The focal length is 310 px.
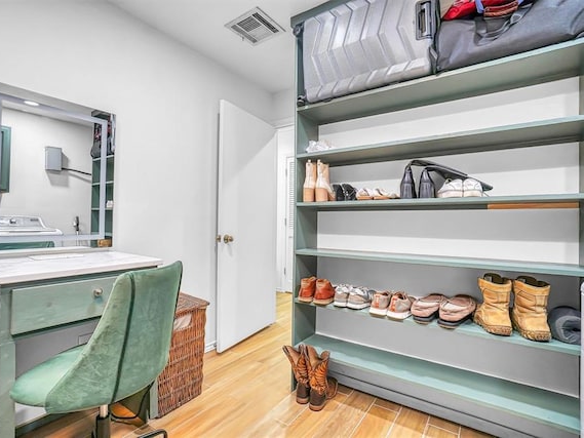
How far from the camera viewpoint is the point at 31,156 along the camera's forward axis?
1554 millimetres

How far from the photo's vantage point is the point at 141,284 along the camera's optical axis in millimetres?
1069

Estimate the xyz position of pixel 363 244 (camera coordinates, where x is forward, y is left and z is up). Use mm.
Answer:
(2077, -467, -168)

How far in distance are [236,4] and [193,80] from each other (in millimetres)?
684

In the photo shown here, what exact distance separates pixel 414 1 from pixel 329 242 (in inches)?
56.6

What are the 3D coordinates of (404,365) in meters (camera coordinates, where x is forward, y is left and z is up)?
(1.79, -0.63, -0.82)

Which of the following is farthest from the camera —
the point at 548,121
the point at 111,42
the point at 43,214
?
the point at 111,42

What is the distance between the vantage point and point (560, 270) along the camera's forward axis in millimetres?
1332

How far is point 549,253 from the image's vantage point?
1.55m

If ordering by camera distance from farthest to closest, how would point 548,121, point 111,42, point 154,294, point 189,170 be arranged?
point 189,170 > point 111,42 > point 548,121 > point 154,294

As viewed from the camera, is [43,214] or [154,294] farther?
[43,214]

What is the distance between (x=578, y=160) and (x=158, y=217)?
2.37 m

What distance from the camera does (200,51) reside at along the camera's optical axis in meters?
2.45

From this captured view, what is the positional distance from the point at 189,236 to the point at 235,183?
58cm

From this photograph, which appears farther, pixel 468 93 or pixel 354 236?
pixel 354 236

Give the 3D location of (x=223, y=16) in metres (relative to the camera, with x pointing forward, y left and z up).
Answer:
(2.05, 0.46, 1.33)

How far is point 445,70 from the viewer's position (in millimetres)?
1568

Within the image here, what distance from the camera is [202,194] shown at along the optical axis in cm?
250

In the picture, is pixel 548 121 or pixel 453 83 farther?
pixel 453 83

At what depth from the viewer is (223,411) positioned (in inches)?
68.8

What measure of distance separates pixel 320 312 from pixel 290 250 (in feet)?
7.45

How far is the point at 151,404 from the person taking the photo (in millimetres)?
1596

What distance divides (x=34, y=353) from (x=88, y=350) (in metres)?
0.87
